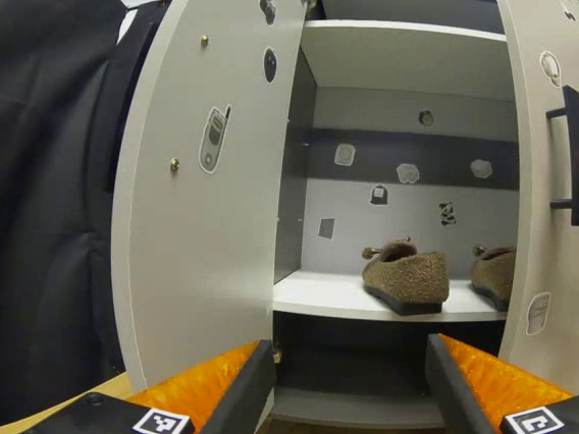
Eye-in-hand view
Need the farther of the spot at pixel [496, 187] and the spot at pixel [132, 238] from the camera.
The spot at pixel [496, 187]
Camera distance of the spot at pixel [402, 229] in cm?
Approx. 67.3 cm
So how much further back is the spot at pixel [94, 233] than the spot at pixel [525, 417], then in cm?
Approx. 80.8 cm
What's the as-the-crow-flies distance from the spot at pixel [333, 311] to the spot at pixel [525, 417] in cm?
Approx. 35.8 cm
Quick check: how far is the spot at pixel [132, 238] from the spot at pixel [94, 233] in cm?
Approx. 87.5 cm
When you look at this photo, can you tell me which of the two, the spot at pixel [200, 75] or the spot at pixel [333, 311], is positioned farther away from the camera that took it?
The spot at pixel [333, 311]
